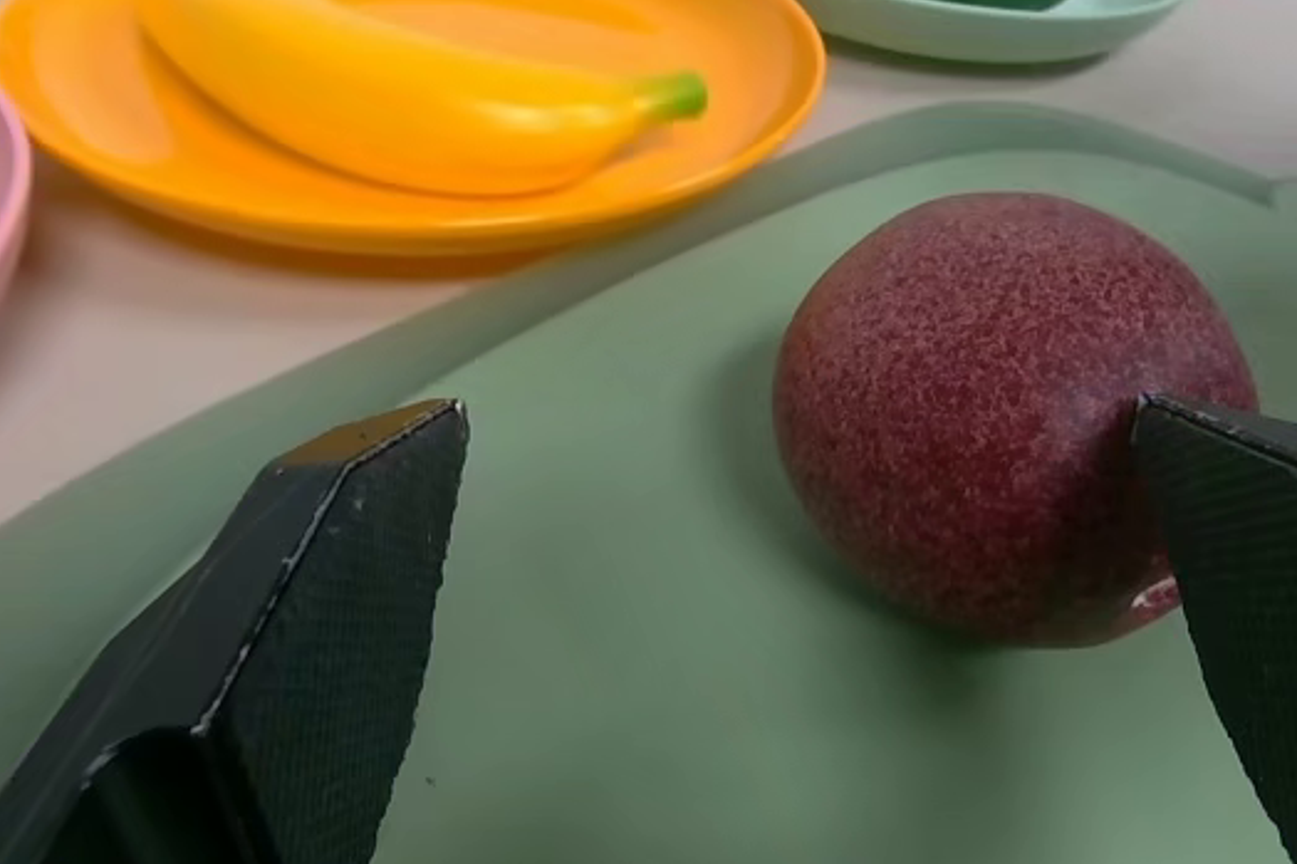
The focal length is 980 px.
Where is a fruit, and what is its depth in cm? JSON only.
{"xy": [1011, 407], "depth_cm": 11.3}
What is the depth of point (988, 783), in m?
0.125
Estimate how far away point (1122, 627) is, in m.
0.119
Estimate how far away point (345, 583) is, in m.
0.072
